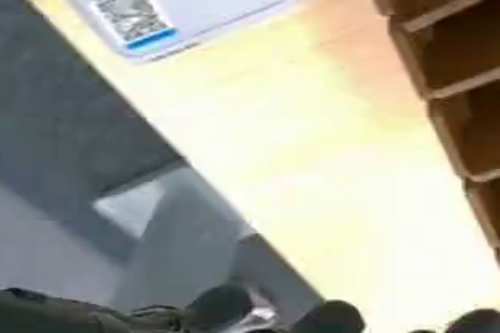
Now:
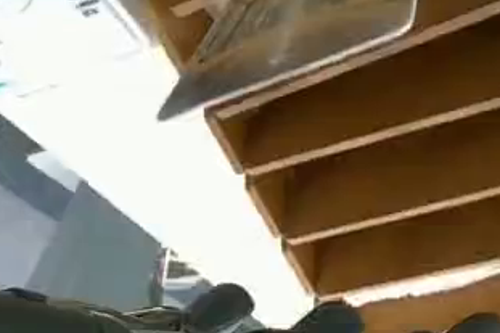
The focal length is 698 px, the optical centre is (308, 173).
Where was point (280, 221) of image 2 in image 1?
[464, 154]
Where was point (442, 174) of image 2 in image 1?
out of view
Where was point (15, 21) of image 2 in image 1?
out of view
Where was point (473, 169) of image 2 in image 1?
out of view
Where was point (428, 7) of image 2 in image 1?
out of view
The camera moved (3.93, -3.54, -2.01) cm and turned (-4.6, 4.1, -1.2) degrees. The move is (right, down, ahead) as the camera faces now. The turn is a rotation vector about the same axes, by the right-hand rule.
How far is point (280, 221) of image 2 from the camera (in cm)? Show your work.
Same point in image 1: (464, 154)
Lens distortion: small
Corrected for the turn = (464, 154) rotated by (4.6, -4.1, 1.2) degrees = (414, 101)
Disparity in x = 414 - 280 = 134 px
Pixels from centre = 414 - 308 = 106 px
Depth = (focal length * move right - pixels from centre * move ahead) / disparity = (698 * 3.93 - 106 * (-2.01)) / 134 = (2743.14 - (-213.06)) / 134 = 2956.2 / 134 = 22.1 cm
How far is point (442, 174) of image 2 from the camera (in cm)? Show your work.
Same point in image 1: out of view, so can't triangulate
Depth by eye ~ 20.5 cm
